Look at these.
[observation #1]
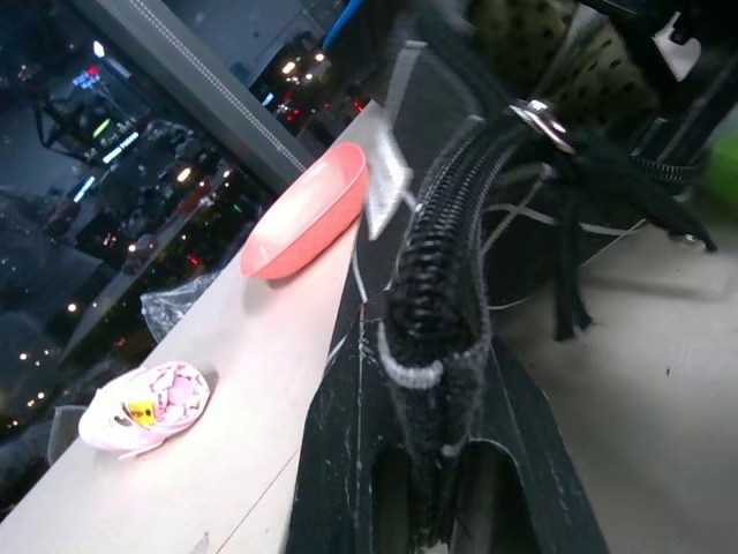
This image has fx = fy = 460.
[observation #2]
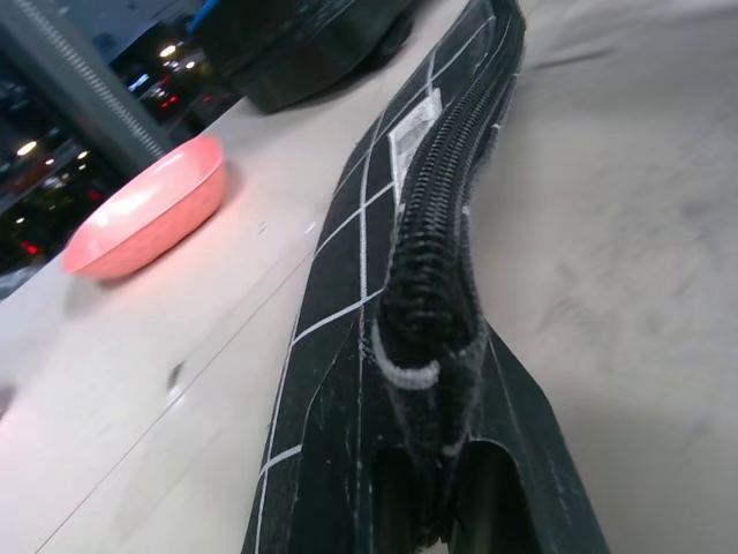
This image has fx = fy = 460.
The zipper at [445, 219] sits 6.5cm from the camera.
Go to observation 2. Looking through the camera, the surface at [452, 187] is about 7.1cm away.
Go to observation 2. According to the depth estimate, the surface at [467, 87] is 9.9cm from the camera.
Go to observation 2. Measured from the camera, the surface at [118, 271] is 36.0cm away.
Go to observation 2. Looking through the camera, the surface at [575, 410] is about 11.0cm away.
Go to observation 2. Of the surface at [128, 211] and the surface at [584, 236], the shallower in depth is the surface at [584, 236].
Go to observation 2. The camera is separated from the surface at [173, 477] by 16.9cm.
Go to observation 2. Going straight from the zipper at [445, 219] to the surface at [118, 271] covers 36.2cm.
